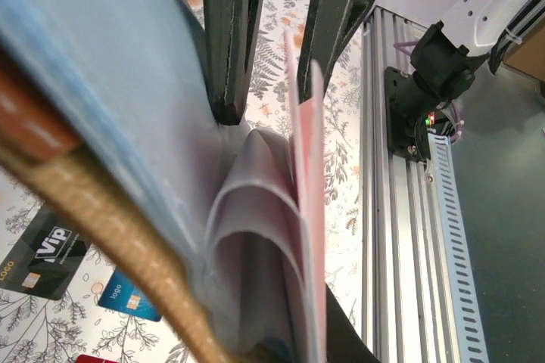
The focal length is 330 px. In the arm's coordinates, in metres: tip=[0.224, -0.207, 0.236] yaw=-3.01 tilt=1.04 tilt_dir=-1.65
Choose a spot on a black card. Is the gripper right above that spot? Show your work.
Black card: pixel (39, 265)
Where the gripper would land: (212, 359)
Error right in the picture ≈ -0.153 m
Error up in the picture ≈ 0.067 m
Picture right, in the arm's axes = (cos(yaw), sin(yaw)) = (cos(-3.01), sin(-3.01)) = (-0.991, -0.131)
Picture up, in the arm's axes = (-sin(yaw), cos(yaw)) = (0.131, -0.991)
Move = error right * picture right + error up * picture up = -0.153 * (-0.991, -0.131) + 0.067 * (0.131, -0.991) = (0.160, -0.046) m
Goal = tip + move = (0.224, -0.207) + (0.160, -0.046) = (0.384, -0.253) m
Distance to move = sqrt(0.160^2 + (-0.046)^2) = 0.166 m
Lined up (within 0.02 m)? 0.166 >= 0.02, so no
